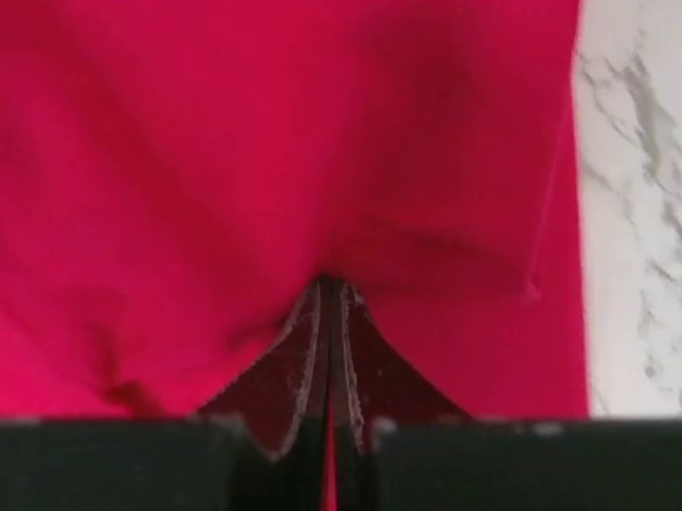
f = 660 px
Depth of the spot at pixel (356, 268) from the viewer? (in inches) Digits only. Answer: 5.8
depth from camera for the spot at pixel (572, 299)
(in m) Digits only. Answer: 0.149
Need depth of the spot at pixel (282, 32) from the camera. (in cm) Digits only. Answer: 13.5
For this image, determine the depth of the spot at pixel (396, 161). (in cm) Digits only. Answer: 14.1
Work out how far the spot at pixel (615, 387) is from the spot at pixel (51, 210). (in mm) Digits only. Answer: 138
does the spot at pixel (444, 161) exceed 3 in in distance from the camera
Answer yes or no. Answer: Yes.
